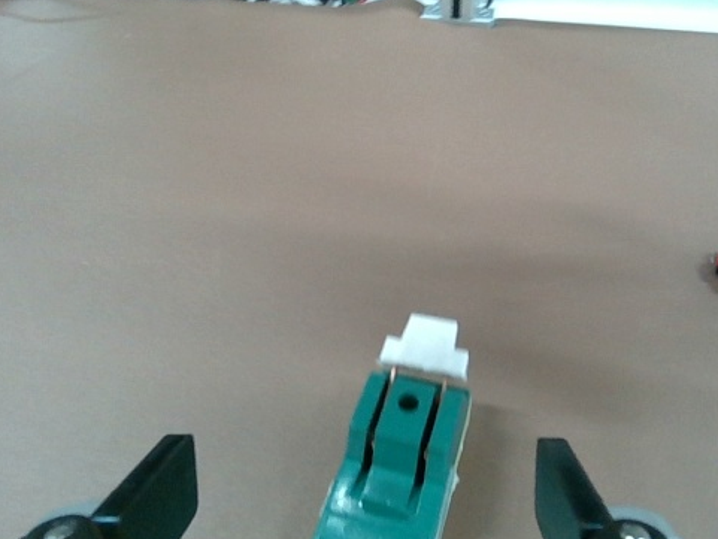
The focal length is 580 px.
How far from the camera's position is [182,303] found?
1.154 ft

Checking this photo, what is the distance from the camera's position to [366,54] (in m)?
0.585

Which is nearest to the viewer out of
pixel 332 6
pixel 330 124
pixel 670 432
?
pixel 670 432

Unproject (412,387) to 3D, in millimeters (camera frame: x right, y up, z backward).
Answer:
(23, -49, -242)

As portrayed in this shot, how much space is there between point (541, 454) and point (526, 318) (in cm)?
19.2

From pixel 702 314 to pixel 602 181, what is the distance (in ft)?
0.433

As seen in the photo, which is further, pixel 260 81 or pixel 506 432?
pixel 260 81

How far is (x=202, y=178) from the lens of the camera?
445 mm

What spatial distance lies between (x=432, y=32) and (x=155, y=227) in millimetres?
382

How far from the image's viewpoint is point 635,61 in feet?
1.783

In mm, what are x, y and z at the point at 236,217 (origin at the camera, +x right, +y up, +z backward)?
(-84, 37, -408)

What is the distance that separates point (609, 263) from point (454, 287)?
0.100 meters

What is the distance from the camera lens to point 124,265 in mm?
381

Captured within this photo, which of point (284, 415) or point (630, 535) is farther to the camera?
point (284, 415)

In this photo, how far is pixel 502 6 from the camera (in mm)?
682

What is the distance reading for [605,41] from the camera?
580 mm

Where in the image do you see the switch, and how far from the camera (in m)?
(388,499), 0.221 m

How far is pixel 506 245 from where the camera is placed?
0.370m
